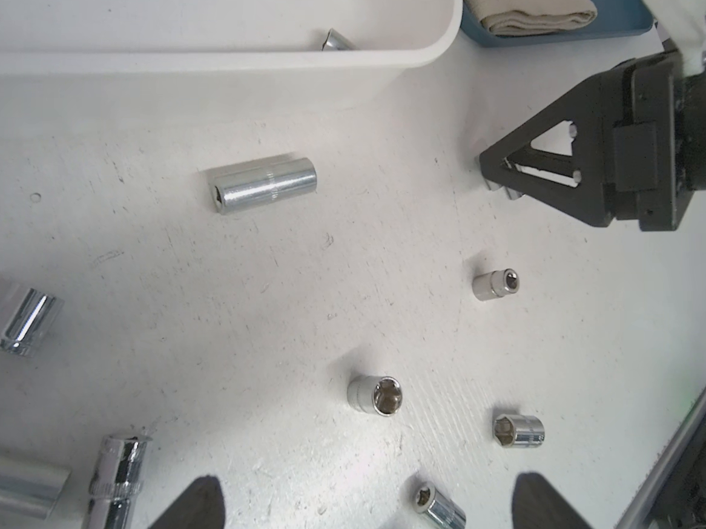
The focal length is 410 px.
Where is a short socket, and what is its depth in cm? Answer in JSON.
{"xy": [493, 284], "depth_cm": 24.0}
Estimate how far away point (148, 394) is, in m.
0.16
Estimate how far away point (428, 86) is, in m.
0.26
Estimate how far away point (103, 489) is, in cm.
13.6
